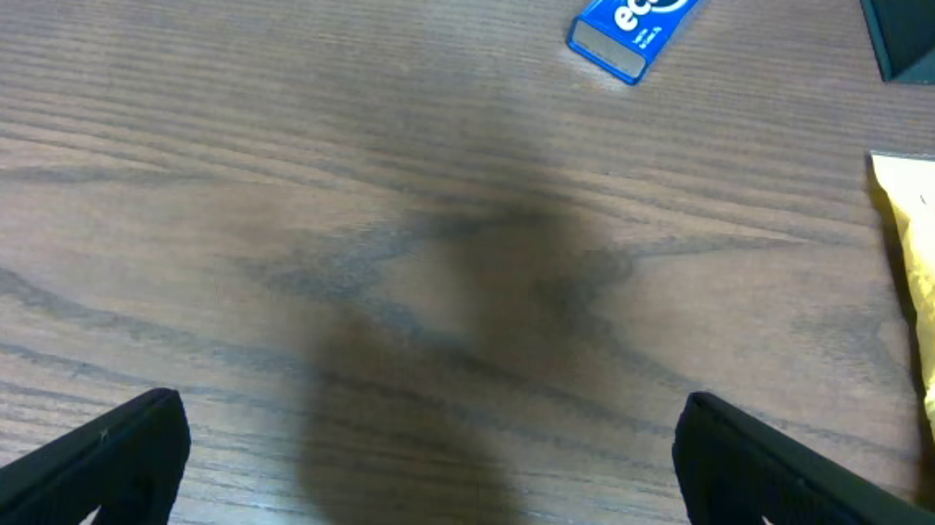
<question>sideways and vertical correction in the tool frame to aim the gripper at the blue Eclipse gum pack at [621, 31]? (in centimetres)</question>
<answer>right: 8.3, up: 5.0</answer>
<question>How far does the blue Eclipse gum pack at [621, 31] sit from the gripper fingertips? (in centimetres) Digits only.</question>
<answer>19.6</answer>
